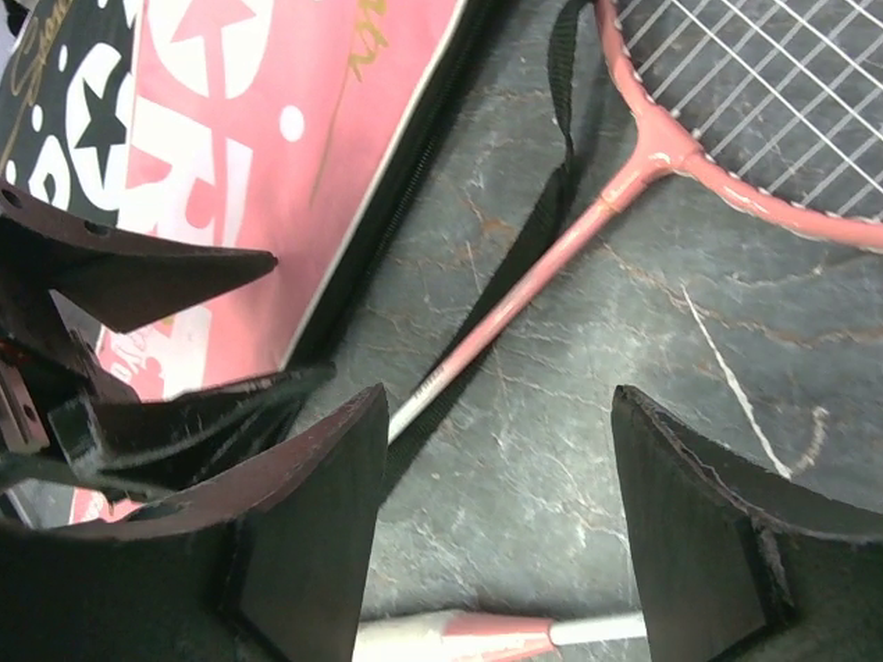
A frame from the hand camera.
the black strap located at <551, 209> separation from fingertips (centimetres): 9
